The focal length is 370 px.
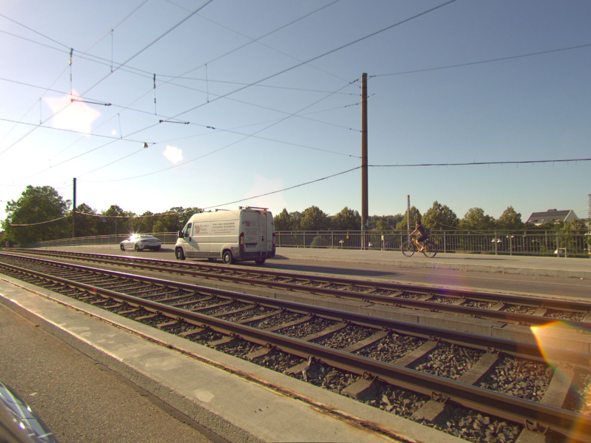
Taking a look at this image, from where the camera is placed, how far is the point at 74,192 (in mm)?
63867

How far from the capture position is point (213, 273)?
12.2 meters

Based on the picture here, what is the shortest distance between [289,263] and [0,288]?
1196cm

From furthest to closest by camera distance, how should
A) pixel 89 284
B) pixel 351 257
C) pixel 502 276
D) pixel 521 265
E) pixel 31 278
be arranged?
pixel 351 257 > pixel 521 265 > pixel 502 276 > pixel 31 278 > pixel 89 284

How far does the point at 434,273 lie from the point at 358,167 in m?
12.3

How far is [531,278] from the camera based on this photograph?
11530 mm

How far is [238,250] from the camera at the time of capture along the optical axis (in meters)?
15.6

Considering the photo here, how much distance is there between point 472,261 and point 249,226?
9306 millimetres

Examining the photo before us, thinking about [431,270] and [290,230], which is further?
[290,230]

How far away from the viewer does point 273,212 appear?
15.6m

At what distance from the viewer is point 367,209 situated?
79.0 feet

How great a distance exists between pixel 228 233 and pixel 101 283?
21.5ft

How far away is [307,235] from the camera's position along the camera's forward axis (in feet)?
87.1

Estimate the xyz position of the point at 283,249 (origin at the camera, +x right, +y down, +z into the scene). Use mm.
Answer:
(-485, 1164, 15825)

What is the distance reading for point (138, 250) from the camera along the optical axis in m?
30.6

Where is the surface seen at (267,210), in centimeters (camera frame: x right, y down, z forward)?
(-115, -44, 1531)

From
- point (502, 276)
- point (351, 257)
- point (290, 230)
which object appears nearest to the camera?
point (502, 276)

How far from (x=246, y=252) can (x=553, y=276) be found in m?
11.2

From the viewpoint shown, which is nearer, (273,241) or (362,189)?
(273,241)

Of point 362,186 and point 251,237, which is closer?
point 251,237

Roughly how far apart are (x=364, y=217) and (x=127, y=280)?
1647cm

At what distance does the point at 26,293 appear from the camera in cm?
793

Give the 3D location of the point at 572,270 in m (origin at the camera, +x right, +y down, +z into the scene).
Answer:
(9.53, 1.62, 12.36)
